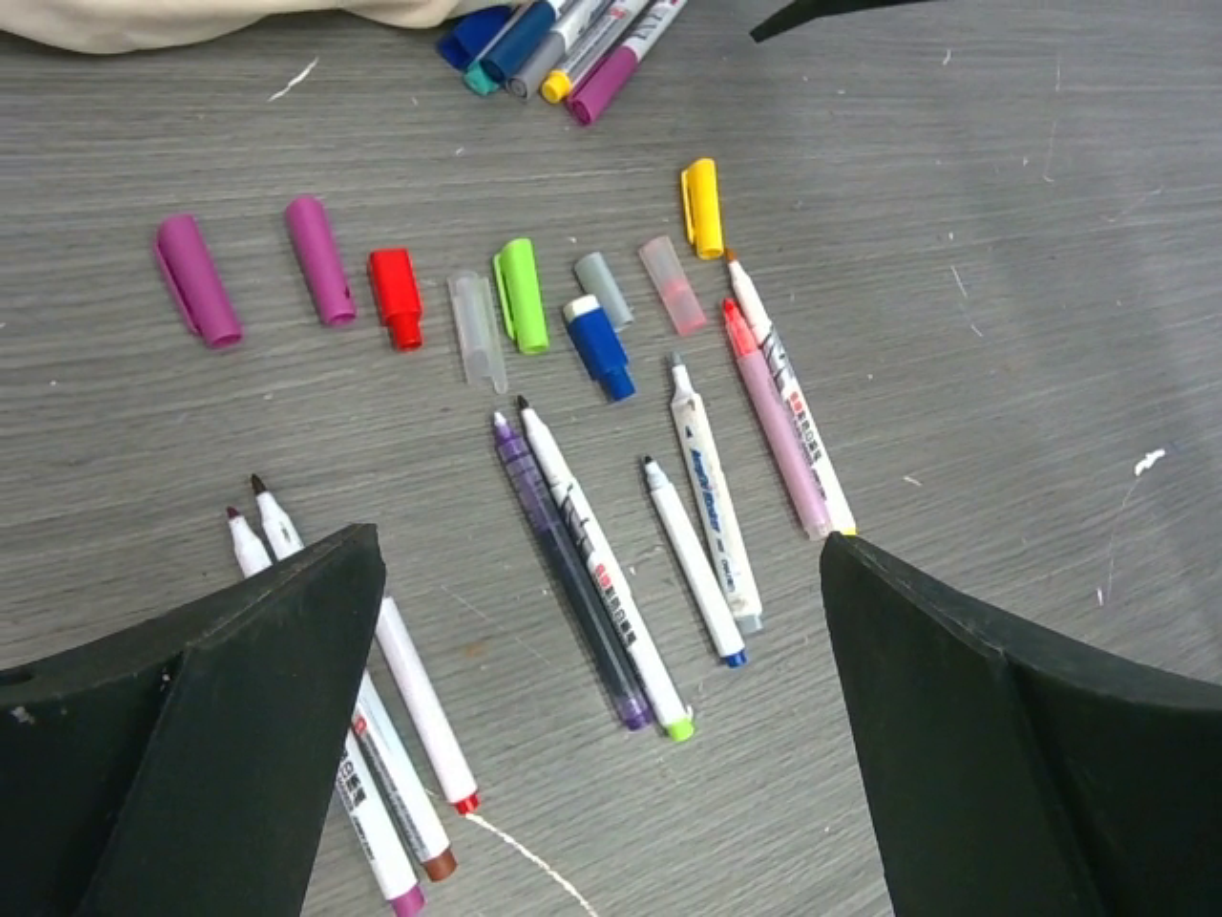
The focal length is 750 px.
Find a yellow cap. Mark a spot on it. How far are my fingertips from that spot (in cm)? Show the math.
Where the fingertips would meet: at (599, 546), depth ~ 14.9 cm
Yellow cap: at (697, 180), depth ~ 31.4 cm
Forward = object depth - fingertip depth = 31.4 - 14.9 = 16.5 cm
Right of the fingertips ~ 3.9 cm
Down from the fingertips ~ -13.5 cm
Total distance = sqrt(forward**2 + right**2 + down**2) = sqrt(16.5**2 + 3.9**2 + (-13.5)**2) = 21.7 cm
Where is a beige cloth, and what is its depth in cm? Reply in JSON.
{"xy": [117, 37], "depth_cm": 23.3}
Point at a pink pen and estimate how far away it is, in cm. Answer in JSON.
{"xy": [778, 428], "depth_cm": 30.3}
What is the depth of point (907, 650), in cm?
10.7
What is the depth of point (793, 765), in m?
0.28
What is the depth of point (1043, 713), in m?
0.07
